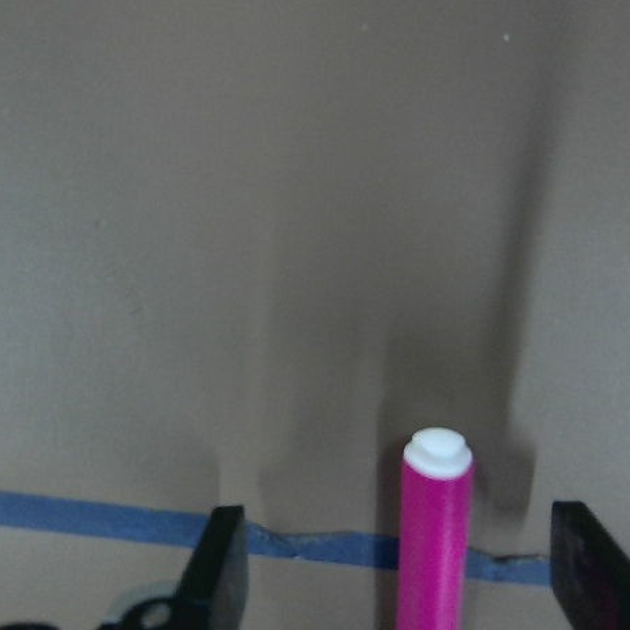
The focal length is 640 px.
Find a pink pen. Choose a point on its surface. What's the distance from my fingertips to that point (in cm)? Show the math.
Where the fingertips would meet: at (395, 530), depth ~ 16.0 cm
Pink pen: at (436, 465), depth ~ 14.3 cm
Ahead = object depth - fingertip depth = 14.3 - 16.0 = -1.7 cm
Right of the fingertips ~ 0.8 cm
Down from the fingertips ~ -2.1 cm
Straight-line distance = sqrt(ahead**2 + right**2 + down**2) = sqrt((-1.7)**2 + 0.8**2 + (-2.1)**2) = 2.8 cm
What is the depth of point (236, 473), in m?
0.154
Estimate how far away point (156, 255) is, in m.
0.139
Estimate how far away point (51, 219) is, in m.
0.137
